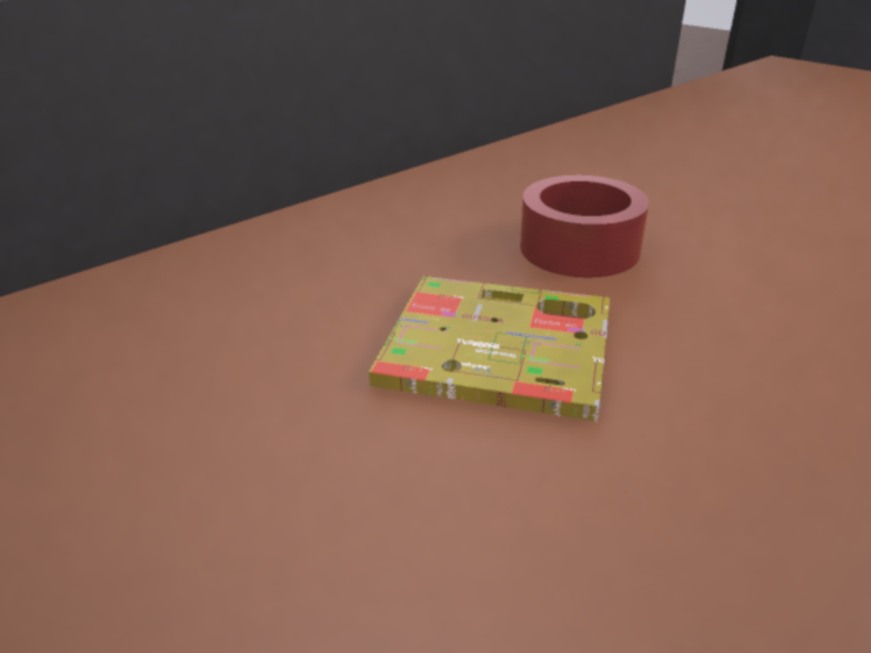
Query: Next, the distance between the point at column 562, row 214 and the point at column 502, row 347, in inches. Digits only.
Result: 5.8
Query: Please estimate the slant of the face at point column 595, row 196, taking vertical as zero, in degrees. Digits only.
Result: 0
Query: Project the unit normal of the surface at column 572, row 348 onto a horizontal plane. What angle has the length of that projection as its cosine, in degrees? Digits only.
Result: 90
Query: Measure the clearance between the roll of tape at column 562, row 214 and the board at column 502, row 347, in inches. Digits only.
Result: 1.8
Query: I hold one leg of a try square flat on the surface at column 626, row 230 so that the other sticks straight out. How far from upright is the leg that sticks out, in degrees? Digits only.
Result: 90
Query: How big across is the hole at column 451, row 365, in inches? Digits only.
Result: 0.5
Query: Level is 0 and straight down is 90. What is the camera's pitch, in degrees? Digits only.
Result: 34
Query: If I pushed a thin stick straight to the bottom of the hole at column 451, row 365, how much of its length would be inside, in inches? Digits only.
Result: 0.3
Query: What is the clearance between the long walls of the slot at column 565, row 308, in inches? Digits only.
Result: 0.9
